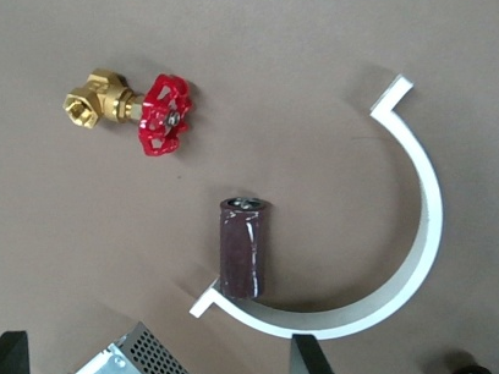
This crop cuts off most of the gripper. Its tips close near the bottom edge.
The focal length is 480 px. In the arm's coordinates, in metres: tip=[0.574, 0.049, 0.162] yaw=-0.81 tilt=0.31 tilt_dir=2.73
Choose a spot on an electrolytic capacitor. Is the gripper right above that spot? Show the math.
Electrolytic capacitor: at (242, 214)
Going straight down, the gripper lands at: (235, 235)
Offset right in the image ≈ 0.004 m
Offset up in the image ≈ 0.014 m
Image right, in the arm's axes = (cos(yaw), sin(yaw)) = (cos(-0.81), sin(-0.81)) = (0.689, -0.724)
Image up, in the arm's axes = (-sin(yaw), cos(yaw)) = (0.724, 0.689)
Move = offset right * image right + offset up * image up = 0.004 * (0.689, -0.724) + 0.014 * (0.724, 0.689) = (0.013, 0.007) m
Target = tip + move = (0.574, 0.049) + (0.013, 0.007) = (0.587, 0.056) m
Length of the move = sqrt(0.013^2 + 0.007^2) = 0.015 m
Lined up (within 0.02 m)? 0.015 < 0.02, so yes
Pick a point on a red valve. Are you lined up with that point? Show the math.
Red valve: at (166, 104)
Going straight down, the gripper lands at: (235, 235)
Offset right in the image ≈ -0.037 m
Offset up in the image ≈ 0.083 m
Image right, in the arm's axes = (cos(yaw), sin(yaw)) = (cos(-0.81), sin(-0.81)) = (0.689, -0.724)
Image up, in the arm's axes = (-sin(yaw), cos(yaw)) = (0.724, 0.689)
Move = offset right * image right + offset up * image up = -0.037 * (0.689, -0.724) + 0.083 * (0.724, 0.689) = (0.035, 0.084) m
Target = tip + move = (0.574, 0.049) + (0.035, 0.084) = (0.609, 0.133) m
Length of the move = sqrt(0.035^2 + 0.084^2) = 0.091 m
Lined up (within 0.02 m)? 0.091 >= 0.02, so no
